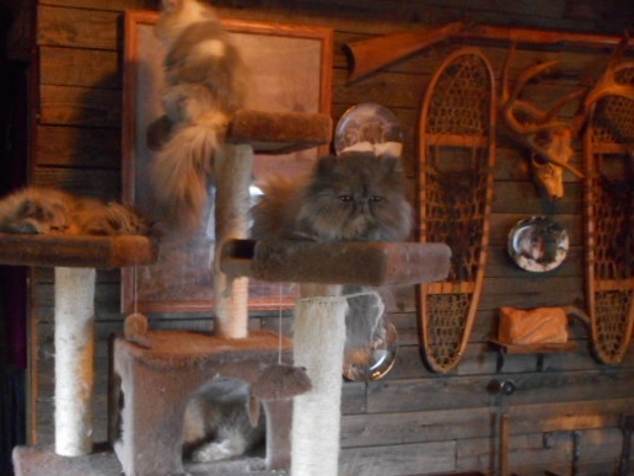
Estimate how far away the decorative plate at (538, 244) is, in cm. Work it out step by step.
Edges: (506, 244), (569, 244)
Physical span ≈ 19.1 cm
Span in the image = 569 - 506 = 63 px
Focal length ≈ 890 px
Depth = focal length × physical span / span in the image = 890 × 19.1 / 63 = 269.8 cm
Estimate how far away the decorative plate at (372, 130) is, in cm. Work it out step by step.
Edges: (335, 129), (401, 129)
Physical span ≈ 18.8 cm
Span in the image = 401 - 335 = 66 px
Depth = focal length × physical span / span in the image = 890 × 18.8 / 66 = 253.5 cm
